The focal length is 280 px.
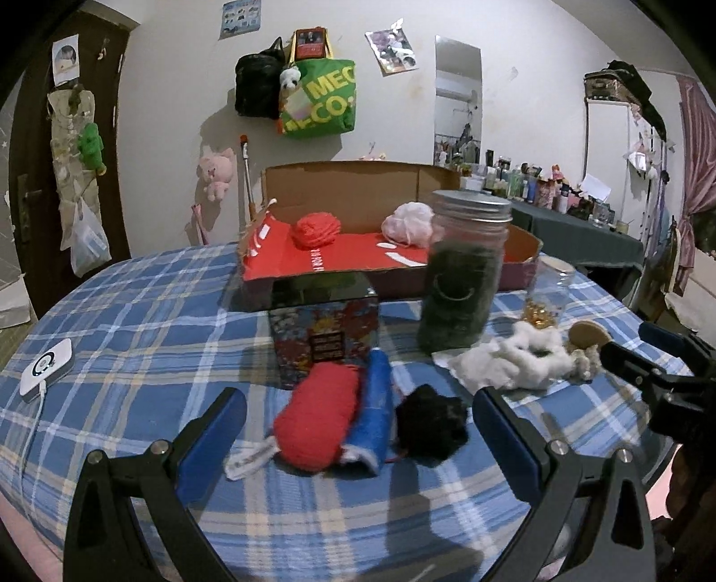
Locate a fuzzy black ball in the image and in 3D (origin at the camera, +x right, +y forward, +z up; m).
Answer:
(431, 421), at (0.038, 0.131, -0.058)

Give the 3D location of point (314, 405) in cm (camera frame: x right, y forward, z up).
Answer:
(-2.3, 13.7, -5.0)

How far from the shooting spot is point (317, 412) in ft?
0.44

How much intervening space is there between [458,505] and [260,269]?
0.29 metres

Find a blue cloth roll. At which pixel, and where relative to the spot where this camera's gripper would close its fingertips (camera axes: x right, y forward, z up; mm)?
(375, 412), offset (9, 3, -17)

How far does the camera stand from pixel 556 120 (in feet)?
3.76

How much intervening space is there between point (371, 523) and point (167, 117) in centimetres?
166.1

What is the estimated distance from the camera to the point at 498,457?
8.1 centimetres

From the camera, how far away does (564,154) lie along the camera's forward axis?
1.28 metres

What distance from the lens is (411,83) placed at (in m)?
1.02

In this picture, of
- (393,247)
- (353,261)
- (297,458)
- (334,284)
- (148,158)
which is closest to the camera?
(297,458)

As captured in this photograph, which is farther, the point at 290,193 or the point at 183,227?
the point at 183,227

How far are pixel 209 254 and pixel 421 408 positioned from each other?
1.436 ft

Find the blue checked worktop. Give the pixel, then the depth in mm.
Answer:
[134,323], 239 mm

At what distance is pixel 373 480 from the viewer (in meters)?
0.12

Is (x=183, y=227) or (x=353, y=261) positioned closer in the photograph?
(x=353, y=261)

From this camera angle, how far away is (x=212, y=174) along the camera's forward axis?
1.03 m

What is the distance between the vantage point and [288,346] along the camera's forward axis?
0.17 m

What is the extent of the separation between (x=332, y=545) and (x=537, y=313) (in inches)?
9.82

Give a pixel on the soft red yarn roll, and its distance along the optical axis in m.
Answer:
[320, 421], 0.130 m

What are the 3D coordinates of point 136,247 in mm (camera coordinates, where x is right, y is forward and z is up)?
(-1299, 1184, 368)
